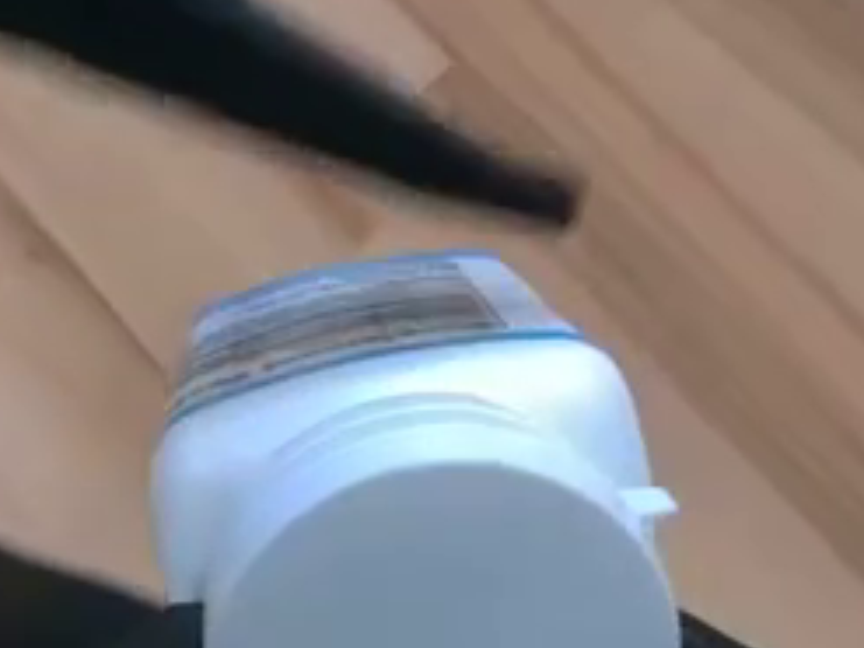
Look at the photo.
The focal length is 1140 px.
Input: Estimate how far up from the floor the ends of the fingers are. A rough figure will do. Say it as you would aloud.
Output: twenty-three centimetres
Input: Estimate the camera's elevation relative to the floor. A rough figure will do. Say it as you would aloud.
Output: thirty-four centimetres
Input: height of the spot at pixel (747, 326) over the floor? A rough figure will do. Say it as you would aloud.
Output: zero centimetres
